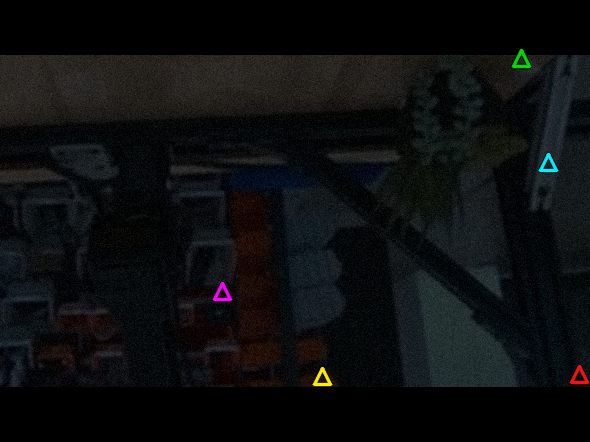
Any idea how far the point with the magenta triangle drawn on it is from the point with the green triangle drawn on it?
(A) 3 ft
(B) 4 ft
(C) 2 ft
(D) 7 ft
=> D
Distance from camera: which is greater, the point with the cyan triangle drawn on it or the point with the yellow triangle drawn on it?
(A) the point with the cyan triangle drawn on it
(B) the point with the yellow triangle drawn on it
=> B
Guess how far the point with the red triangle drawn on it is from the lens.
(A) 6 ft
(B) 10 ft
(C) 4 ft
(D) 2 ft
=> D
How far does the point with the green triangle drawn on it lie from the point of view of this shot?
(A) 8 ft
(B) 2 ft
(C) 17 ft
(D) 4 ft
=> B
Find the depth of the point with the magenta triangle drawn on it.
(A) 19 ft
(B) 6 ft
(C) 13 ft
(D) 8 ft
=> D
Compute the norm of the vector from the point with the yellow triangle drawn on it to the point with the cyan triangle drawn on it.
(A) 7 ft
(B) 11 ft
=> A
